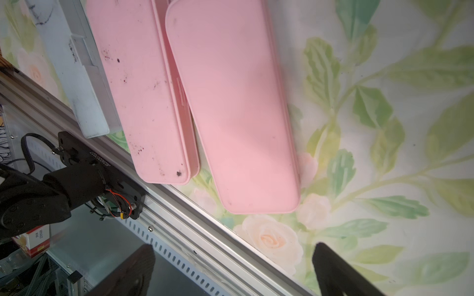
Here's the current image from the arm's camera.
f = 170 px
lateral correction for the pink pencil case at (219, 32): left
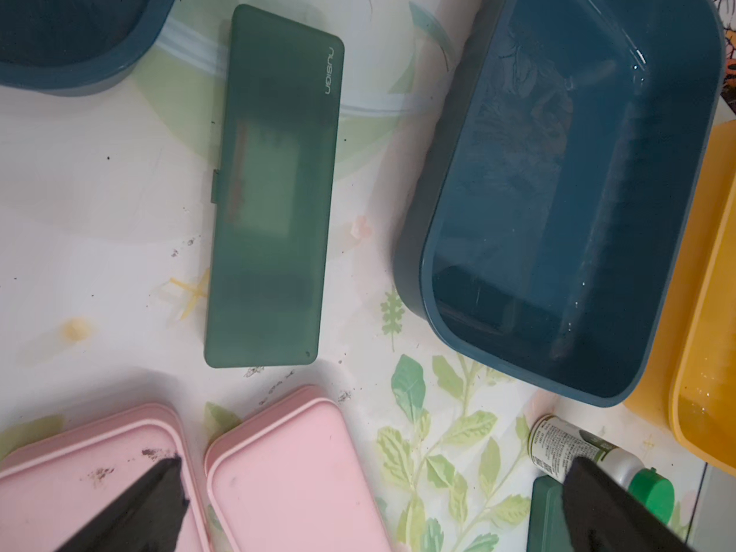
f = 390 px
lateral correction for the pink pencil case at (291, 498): left
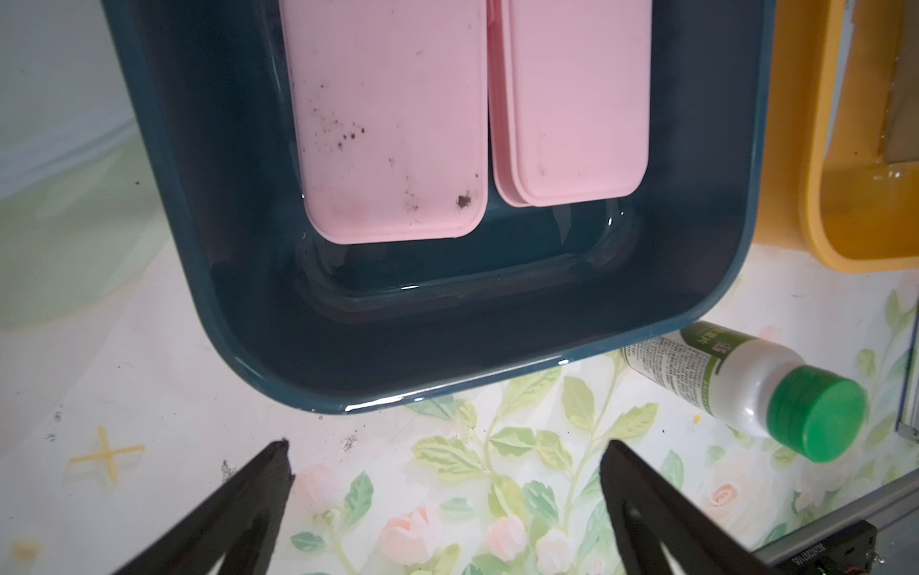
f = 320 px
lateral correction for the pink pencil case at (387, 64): left
